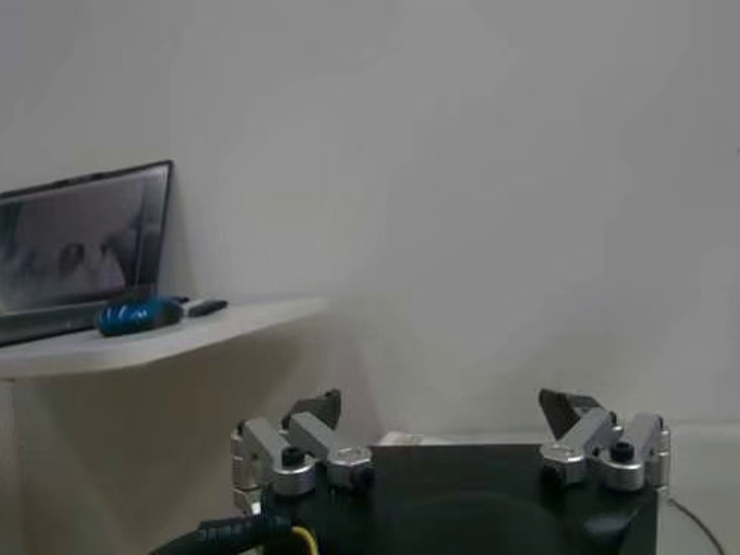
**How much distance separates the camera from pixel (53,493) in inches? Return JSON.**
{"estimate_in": 34.2}

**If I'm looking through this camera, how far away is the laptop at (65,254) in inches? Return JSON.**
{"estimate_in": 30.2}

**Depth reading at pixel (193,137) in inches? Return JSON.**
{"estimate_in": 29.8}

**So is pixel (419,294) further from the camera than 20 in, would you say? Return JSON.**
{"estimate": true}

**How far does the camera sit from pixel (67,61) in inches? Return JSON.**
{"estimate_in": 32.1}

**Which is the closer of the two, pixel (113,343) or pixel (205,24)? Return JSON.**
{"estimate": "pixel (113,343)"}

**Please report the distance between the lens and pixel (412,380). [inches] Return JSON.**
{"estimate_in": 26.8}

